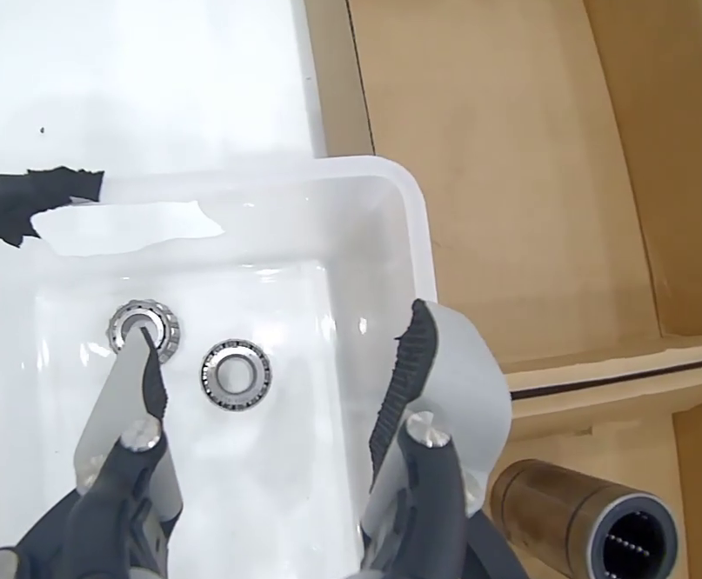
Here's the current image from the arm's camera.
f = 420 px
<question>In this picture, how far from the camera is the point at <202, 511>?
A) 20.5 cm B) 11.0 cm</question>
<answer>A</answer>
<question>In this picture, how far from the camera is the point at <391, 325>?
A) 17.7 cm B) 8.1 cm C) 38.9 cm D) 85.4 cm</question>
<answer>A</answer>
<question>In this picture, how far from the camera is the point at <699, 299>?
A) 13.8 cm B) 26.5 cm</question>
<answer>B</answer>
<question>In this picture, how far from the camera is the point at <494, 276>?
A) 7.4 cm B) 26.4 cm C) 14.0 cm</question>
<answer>B</answer>
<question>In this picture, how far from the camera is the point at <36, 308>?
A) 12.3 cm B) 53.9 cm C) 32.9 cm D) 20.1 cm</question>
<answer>D</answer>
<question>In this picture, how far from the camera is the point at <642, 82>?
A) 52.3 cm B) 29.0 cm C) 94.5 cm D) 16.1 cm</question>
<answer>B</answer>
